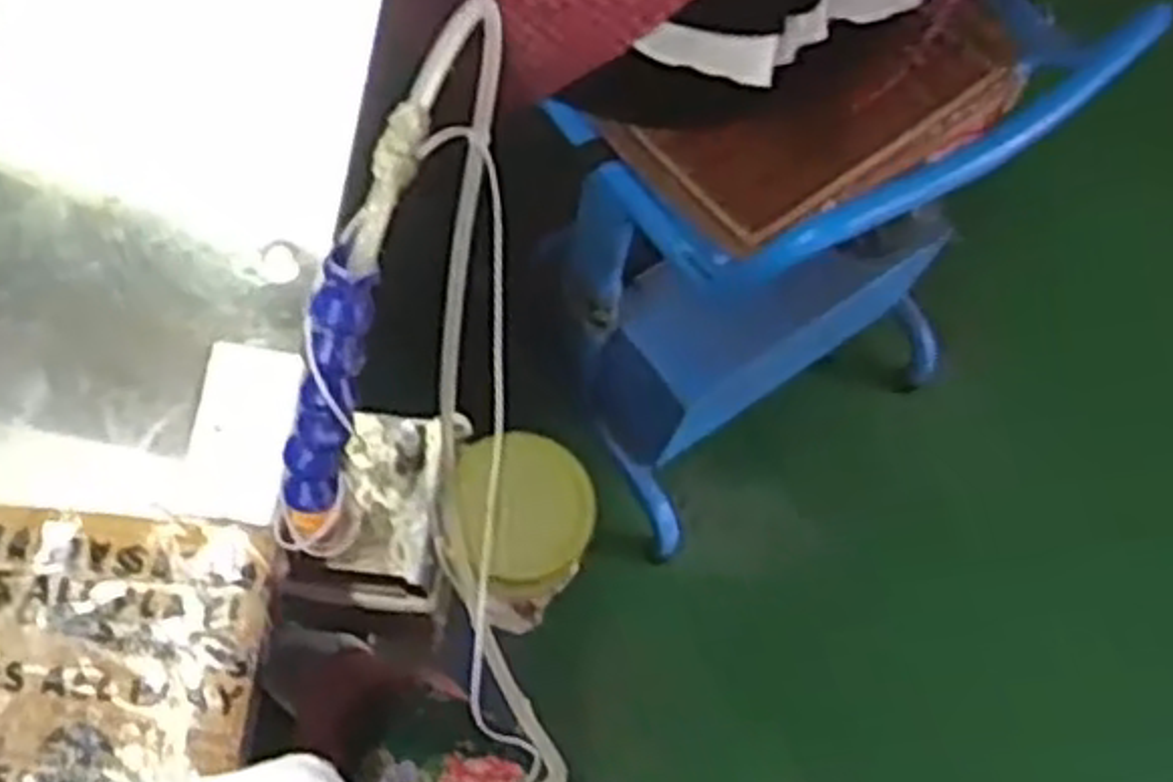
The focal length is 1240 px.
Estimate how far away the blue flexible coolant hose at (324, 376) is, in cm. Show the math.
Edge pixels: (346, 249), (297, 541)
True size ≈ 12.0 cm
Apparent size = sqrt((346 - 297)^2 + (541 - 249)^2) = 296 px
Distance from the camera = focal length * true size / apparent size = 1240 * 12.0 / 296 = 50.3 cm
